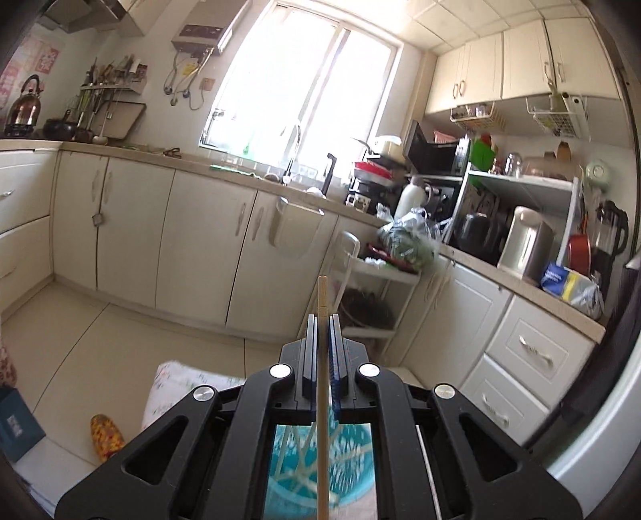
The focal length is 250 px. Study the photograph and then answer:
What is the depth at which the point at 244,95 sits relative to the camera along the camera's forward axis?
4.266 feet

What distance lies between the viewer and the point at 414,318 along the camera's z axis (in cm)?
100.7

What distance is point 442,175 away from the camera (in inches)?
49.66

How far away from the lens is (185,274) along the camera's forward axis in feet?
3.26

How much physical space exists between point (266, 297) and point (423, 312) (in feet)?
2.32

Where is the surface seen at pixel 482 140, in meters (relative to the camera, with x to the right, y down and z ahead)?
(1.030, -0.756, 1.174)

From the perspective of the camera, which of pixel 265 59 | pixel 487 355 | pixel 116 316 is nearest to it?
pixel 487 355

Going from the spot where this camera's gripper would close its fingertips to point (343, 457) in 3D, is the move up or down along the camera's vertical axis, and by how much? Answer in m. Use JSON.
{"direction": "down", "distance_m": 0.175}

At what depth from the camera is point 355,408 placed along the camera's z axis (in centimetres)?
6.5

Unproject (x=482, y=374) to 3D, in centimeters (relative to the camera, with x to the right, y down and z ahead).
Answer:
(54.0, 37.8, 62.0)

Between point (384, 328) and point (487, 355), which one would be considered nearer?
point (487, 355)

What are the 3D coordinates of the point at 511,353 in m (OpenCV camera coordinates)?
(0.587, 0.284, 0.542)

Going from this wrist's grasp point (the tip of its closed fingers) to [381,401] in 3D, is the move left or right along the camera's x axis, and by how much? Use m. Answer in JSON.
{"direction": "right", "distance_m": 0.018}

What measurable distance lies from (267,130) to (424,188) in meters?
1.03

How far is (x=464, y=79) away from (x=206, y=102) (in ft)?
5.51

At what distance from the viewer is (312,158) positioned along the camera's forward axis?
157.7cm

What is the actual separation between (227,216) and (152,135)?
3.049 feet

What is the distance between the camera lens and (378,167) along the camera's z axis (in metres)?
1.32

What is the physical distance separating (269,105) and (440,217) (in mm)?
1267

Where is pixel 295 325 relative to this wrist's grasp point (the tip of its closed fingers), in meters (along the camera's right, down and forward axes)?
(-0.122, 0.299, 1.089)

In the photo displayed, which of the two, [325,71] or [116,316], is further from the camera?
[325,71]

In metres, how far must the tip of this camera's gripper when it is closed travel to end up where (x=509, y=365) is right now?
0.76

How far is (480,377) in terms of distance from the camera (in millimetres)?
622

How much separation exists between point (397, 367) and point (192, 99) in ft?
6.24

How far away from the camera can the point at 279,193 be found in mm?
993

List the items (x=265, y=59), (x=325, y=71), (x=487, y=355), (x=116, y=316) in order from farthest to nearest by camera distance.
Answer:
(x=325, y=71) > (x=265, y=59) > (x=116, y=316) > (x=487, y=355)

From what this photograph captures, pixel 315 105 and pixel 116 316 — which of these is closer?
pixel 116 316
